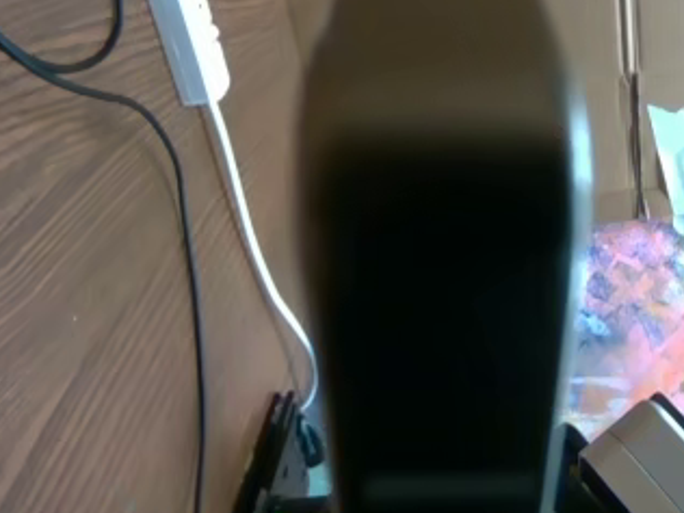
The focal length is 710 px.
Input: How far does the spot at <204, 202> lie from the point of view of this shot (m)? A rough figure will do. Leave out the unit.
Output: 0.59
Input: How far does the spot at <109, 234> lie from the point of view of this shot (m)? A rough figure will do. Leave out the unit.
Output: 0.45
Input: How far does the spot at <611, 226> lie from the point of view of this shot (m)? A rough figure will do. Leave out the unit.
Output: 1.01
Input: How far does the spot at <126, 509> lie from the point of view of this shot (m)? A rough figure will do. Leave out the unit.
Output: 0.44
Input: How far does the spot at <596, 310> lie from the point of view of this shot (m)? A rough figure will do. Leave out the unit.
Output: 1.08
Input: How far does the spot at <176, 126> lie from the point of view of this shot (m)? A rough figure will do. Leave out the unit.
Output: 0.56
